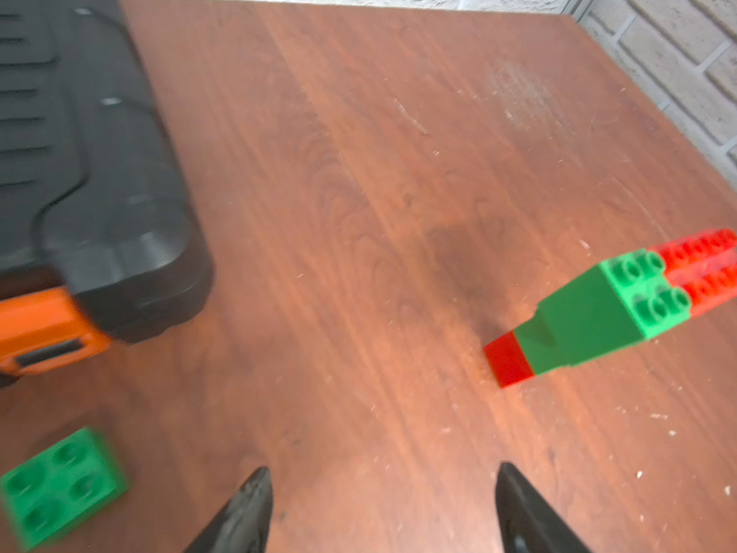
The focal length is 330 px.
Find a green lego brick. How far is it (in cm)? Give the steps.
Pixel: (69, 480)
Edge pixels: (39, 453), (80, 523)
Size in pixels = sqrt((80 - 39)^2 + (523 - 453)^2) = 81 px
True size: about 3.4 cm
Distance from the camera = focal length * true size / size in pixels = 330 * 3.4 / 81 = 13.9 cm
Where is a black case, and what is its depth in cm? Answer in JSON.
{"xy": [56, 200], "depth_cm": 13.8}
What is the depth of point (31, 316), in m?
0.131
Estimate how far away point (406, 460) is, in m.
0.208
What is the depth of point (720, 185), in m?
0.499
